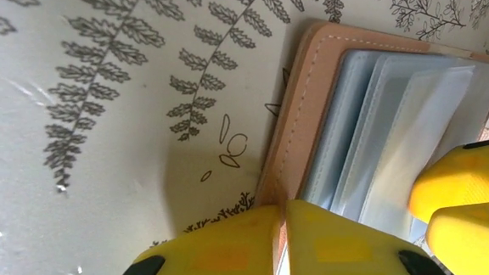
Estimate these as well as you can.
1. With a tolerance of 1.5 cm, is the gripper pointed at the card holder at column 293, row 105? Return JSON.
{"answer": false}
